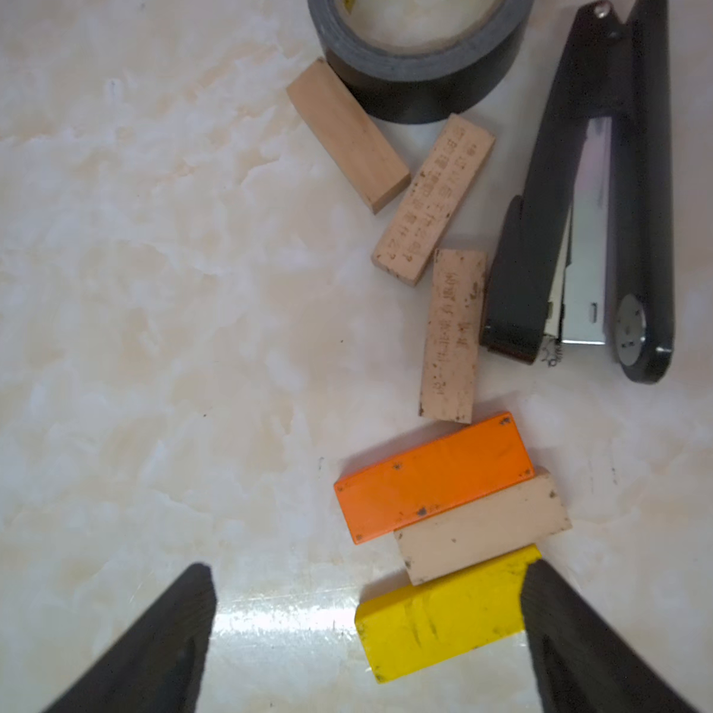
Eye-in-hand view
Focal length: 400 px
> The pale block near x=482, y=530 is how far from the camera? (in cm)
Roughly 18.1 cm.
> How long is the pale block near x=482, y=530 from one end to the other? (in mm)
Roughly 75 mm.
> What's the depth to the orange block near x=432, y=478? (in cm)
Roughly 18.7 cm.
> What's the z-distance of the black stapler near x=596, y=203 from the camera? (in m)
Roughly 0.171 m.
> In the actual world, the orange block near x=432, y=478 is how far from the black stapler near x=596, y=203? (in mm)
Roughly 133 mm.
